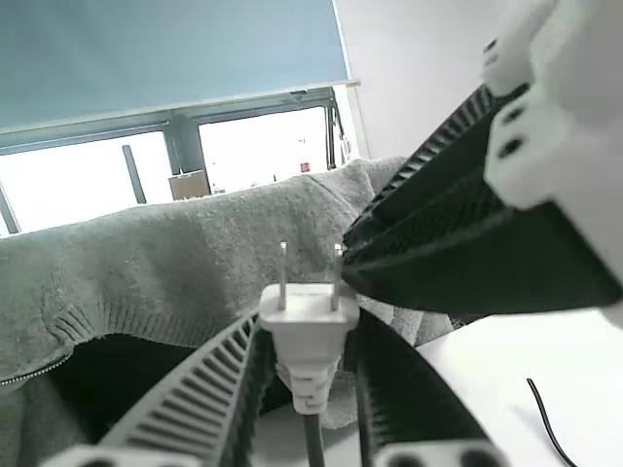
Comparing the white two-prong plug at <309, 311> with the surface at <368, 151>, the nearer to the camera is the white two-prong plug at <309, 311>.
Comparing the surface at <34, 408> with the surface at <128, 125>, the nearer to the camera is the surface at <34, 408>.
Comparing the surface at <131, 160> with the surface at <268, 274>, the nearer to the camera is the surface at <268, 274>.
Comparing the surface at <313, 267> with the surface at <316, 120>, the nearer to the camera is the surface at <313, 267>.
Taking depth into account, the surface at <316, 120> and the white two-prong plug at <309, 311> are 213.2 cm apart.
